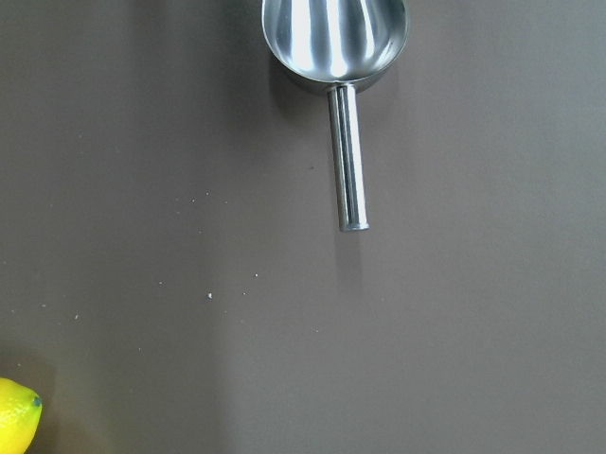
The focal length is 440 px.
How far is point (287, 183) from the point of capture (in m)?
0.326

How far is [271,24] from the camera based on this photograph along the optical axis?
0.290 meters

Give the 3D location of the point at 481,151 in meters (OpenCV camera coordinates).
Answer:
(0.134, -0.056, 0.332)

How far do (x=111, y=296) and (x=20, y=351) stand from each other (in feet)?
0.252

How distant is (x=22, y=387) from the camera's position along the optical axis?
0.294 m

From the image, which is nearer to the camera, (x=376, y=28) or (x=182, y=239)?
(x=376, y=28)

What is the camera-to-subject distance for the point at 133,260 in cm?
32.1

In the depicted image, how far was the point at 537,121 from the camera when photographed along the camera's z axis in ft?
1.096

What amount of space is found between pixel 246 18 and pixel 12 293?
26.5 centimetres

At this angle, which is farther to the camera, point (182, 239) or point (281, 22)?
point (182, 239)

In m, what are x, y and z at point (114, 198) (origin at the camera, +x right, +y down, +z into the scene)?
(-0.139, -0.020, 0.321)

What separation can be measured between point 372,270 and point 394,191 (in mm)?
61

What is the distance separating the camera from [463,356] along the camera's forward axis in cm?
33.1

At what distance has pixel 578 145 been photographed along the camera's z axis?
1.100ft

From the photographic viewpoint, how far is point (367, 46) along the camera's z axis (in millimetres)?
304

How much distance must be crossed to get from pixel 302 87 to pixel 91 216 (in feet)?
0.587

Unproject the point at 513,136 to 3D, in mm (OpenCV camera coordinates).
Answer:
(160, -68, 333)

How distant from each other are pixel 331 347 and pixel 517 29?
0.919 feet

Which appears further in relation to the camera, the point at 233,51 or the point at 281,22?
the point at 233,51

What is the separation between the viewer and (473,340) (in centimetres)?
33.1

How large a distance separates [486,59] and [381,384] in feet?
0.850
